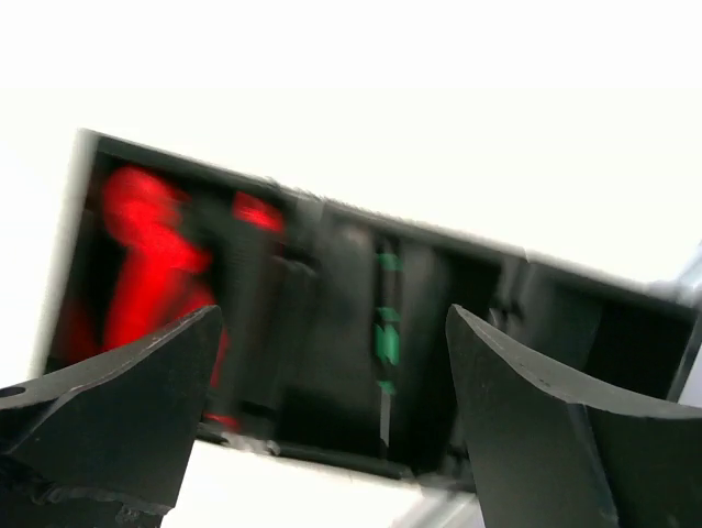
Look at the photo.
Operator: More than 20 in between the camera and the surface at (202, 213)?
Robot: Nope.
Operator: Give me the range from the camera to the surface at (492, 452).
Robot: 0.104 m.
